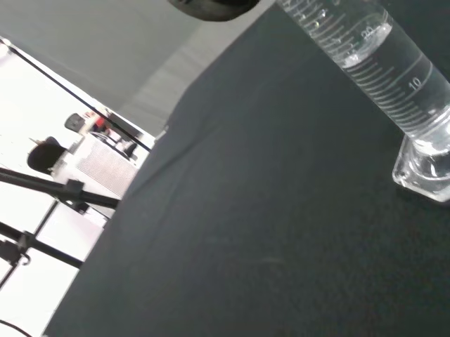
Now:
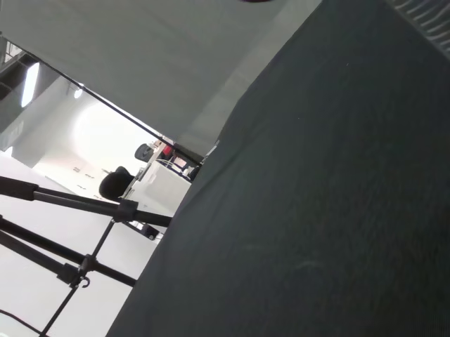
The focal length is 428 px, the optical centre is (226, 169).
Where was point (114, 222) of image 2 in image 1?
[59, 201]
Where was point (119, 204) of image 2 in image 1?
[65, 184]
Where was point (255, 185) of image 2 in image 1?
[212, 182]
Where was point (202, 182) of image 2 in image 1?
[153, 169]
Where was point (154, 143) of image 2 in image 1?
[85, 113]
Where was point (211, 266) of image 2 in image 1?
[170, 254]
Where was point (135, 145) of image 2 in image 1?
[66, 114]
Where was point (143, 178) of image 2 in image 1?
[77, 152]
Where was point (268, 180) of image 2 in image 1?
[225, 179]
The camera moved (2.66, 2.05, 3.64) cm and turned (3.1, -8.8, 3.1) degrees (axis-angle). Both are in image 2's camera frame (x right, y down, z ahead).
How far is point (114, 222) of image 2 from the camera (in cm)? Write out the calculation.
Same point in image 1: (59, 201)
Lens distortion: small
With the camera's turn undone = (59, 201) rotated by (-3.1, 8.8, -3.1) degrees = (133, 229)
Disparity in x = 133 - 114 = 19 px
Pixels from centre = 133 - 226 = -93 px
Depth = (focal length * move right - pixels from centre * move ahead) / disparity = (428 * 2.66 - (-93) * 3.64) / 19 = (1138.48 - (-338.52)) / 19 = 1477 / 19 = 77.7 cm
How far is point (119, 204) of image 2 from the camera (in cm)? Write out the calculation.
Same point in image 1: (65, 184)
Lens distortion: small
With the camera's turn undone = (65, 184) rotated by (-3.1, 8.8, -3.1) degrees = (138, 213)
Disparity in x = 138 - 119 = 19 px
Pixels from centre = 138 - 226 = -88 px
Depth = (focal length * move right - pixels from centre * move ahead) / disparity = (428 * 2.66 - (-88) * 3.64) / 19 = (1138.48 - (-320.32)) / 19 = 1458.8 / 19 = 76.8 cm
